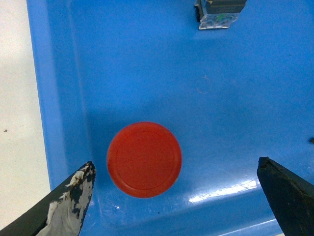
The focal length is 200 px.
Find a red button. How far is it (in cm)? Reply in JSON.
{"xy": [144, 159], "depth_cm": 9.7}
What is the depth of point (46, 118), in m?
0.135
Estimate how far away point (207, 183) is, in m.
0.173
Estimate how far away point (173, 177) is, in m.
0.097
